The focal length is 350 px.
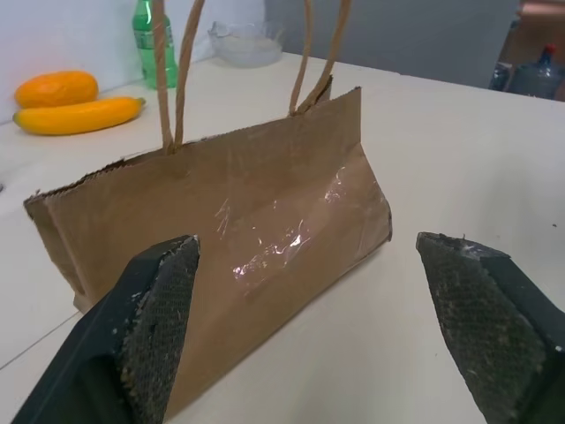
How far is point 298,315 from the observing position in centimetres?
23.9

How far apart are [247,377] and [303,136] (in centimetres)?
14.7

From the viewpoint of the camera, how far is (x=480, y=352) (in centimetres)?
7.3

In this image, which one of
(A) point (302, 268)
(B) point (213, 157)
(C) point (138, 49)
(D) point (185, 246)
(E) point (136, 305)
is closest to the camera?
(E) point (136, 305)

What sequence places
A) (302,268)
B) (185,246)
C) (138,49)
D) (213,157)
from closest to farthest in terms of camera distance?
(185,246)
(213,157)
(302,268)
(138,49)

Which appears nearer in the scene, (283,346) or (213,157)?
(213,157)

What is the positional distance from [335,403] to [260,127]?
0.158 metres

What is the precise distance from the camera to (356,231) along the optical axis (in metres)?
0.242

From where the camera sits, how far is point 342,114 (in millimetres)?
227

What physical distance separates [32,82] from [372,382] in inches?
22.59

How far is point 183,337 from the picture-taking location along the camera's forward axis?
0.298 ft

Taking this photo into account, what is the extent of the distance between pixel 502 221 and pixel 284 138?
239 mm

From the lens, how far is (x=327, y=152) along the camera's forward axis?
0.752 ft

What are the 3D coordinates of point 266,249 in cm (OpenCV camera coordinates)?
(-1.0, 2.0, 20.7)

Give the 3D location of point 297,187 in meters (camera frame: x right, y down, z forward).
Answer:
(0.009, -0.018, 0.223)

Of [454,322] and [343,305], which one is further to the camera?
[343,305]

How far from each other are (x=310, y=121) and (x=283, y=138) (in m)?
0.022

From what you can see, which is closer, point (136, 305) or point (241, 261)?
point (136, 305)

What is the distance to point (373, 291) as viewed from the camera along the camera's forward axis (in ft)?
0.842

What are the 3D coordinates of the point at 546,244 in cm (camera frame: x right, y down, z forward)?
(22.5, 2.4, 29.6)

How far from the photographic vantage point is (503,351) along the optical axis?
0.217 ft

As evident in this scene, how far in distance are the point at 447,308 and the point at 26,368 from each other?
241mm

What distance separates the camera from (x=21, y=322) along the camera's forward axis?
23.4 centimetres
